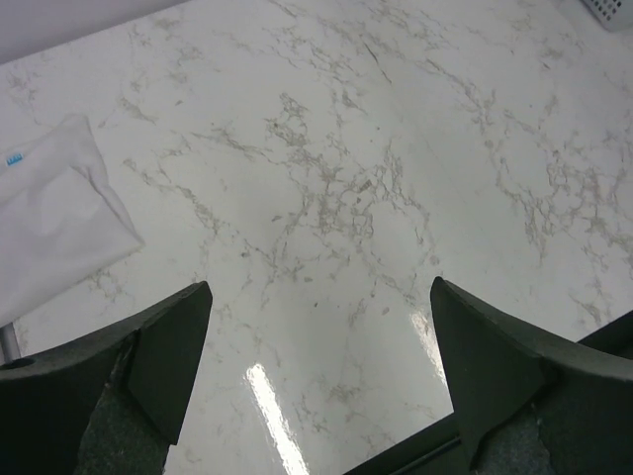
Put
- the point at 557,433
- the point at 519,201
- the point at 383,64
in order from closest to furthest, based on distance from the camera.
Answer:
the point at 557,433 → the point at 519,201 → the point at 383,64

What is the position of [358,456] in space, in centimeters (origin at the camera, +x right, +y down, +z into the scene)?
(4.2, 24.8, 43.9)

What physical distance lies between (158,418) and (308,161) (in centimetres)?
46.2

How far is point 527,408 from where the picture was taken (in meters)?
0.078

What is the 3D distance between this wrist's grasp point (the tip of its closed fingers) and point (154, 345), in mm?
65

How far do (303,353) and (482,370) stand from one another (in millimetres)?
388

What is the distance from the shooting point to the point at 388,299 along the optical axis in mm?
488

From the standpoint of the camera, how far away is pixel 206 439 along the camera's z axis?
43.9 cm

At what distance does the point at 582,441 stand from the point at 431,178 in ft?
1.633

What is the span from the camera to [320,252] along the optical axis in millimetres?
502

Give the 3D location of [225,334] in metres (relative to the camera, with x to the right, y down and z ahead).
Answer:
(-0.118, 0.117, 0.471)

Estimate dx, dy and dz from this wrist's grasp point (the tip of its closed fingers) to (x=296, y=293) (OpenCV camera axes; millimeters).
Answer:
(-31, 50, 338)

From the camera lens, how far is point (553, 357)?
2.91 inches

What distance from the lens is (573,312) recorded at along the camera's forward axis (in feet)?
1.609

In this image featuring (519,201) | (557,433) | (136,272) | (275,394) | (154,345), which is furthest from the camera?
(519,201)

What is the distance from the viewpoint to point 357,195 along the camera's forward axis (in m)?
0.526

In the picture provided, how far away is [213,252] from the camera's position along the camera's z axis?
1.634 ft

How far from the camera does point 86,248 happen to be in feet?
1.536

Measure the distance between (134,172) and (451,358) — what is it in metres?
0.516

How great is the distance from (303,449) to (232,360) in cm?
12.9

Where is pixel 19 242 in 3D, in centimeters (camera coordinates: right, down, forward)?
(-36.5, 0.5, 46.3)

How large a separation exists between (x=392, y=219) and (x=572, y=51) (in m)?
0.410

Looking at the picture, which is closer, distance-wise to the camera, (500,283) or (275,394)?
(275,394)

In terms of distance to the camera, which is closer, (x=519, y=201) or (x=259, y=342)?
(x=259, y=342)

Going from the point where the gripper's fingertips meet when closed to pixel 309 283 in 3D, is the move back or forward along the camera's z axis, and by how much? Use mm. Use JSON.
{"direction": "forward", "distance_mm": 342}

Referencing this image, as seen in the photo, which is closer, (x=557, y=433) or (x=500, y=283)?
(x=557, y=433)

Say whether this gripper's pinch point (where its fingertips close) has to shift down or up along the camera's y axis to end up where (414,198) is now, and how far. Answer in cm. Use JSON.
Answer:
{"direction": "up", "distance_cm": 7.3}
